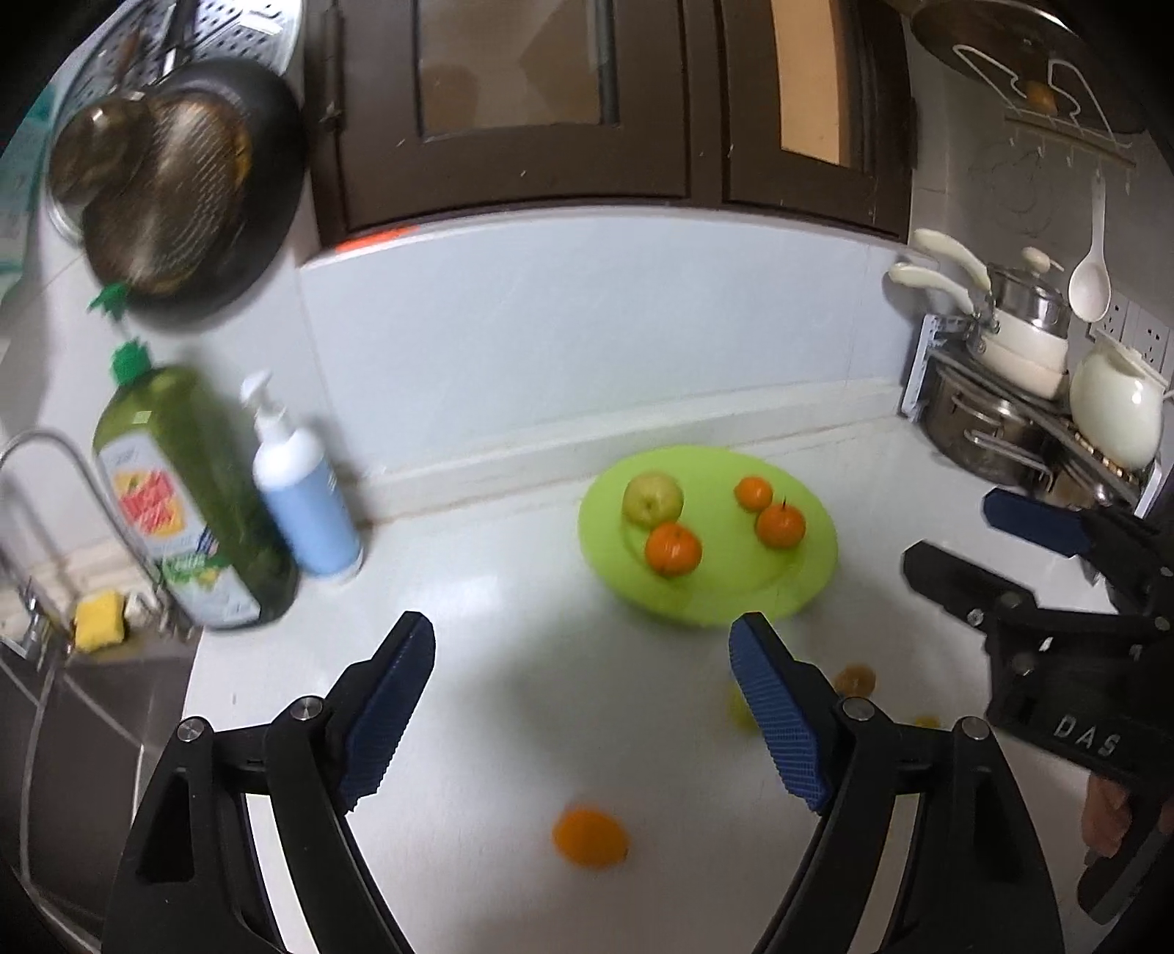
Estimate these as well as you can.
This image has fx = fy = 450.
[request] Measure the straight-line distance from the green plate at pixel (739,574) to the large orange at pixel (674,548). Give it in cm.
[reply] 6.3
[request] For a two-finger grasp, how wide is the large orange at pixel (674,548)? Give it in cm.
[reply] 4.3
